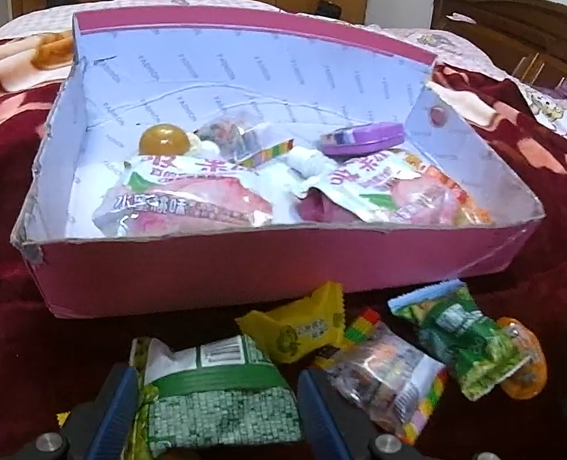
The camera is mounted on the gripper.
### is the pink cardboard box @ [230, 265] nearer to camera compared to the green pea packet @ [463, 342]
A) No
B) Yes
B)

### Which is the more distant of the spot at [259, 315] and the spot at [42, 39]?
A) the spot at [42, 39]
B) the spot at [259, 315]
A)

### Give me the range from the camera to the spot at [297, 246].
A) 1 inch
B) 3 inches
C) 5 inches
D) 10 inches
C)

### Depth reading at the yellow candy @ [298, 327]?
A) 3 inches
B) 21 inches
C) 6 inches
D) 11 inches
C)

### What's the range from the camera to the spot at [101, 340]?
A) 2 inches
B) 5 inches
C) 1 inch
B)

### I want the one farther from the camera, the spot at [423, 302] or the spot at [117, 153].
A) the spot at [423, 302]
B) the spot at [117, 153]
B)

